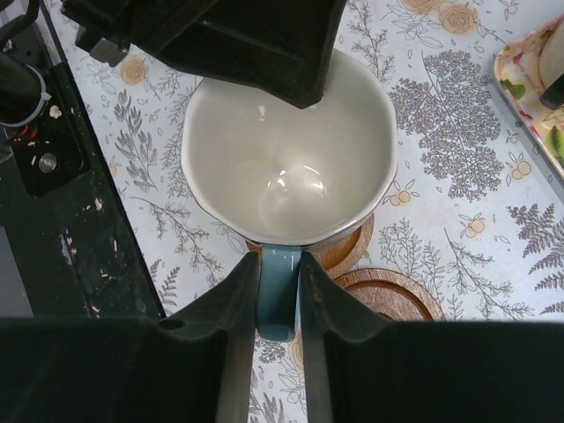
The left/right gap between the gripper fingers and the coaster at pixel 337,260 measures 4.6 cm to the right.
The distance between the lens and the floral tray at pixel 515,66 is 28.3 cm.
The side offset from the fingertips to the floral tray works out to 19.4 cm to the right.
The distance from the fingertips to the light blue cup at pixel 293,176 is 4.7 cm.
